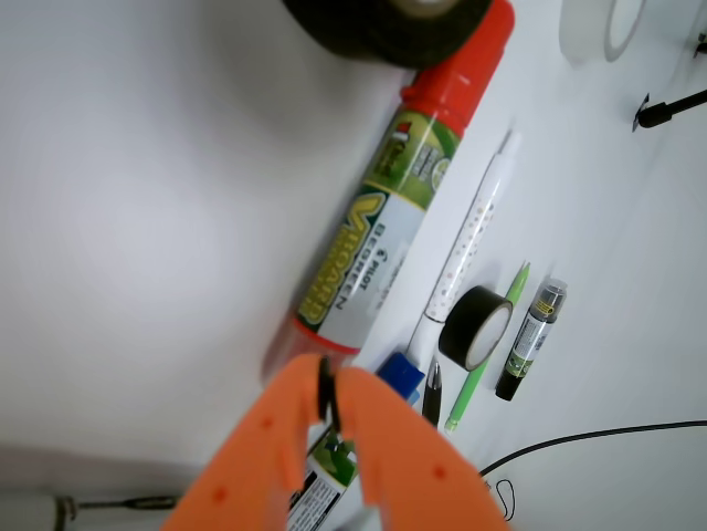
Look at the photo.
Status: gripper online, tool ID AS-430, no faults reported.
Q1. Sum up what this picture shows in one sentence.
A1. A gripper with orange fingers is held over a white surface scattered with markers, pens and rolls of tape.

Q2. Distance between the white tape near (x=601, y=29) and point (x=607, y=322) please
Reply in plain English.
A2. Best guess: 0.523 meters.

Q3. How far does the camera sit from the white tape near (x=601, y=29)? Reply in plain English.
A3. Maybe 0.144 meters.

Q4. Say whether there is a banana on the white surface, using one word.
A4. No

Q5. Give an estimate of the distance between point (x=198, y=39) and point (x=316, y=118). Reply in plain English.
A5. Straight line: 0.030 meters.

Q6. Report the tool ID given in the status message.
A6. The tool ID is AS-430.

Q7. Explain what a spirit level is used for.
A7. A spirit level is used to check whether a surface is perfectly horizontal or vertical.

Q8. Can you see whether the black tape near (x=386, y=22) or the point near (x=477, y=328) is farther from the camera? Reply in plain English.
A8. My answer is the point near (x=477, y=328).

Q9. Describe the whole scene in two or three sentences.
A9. The view looks down at a white surface with a large red-capped Pilot board marker, several slimmer pens and some rolls of tape. Orange gripper fingers reach in from the bottom of the image. A thin black cable runs along the lower right.

